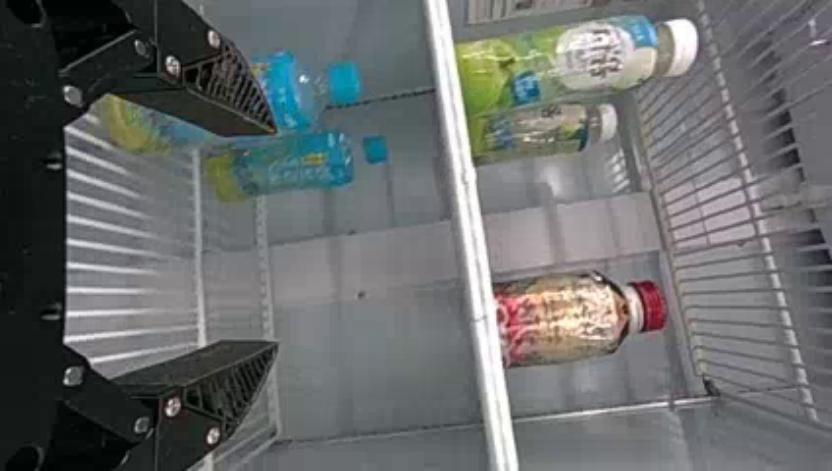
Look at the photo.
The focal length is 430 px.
(1) Give me the width of the cap near (342,73), please. I need it in mm. Reply in plain English.
Solution: Roughly 26 mm.
